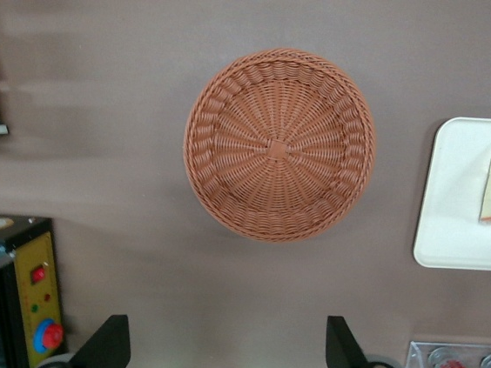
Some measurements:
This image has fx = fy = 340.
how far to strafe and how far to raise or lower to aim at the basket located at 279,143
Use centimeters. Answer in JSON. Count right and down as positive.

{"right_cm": 5.4, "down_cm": -9.9}

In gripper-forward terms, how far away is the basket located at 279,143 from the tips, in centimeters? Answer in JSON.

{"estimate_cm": 41.2}

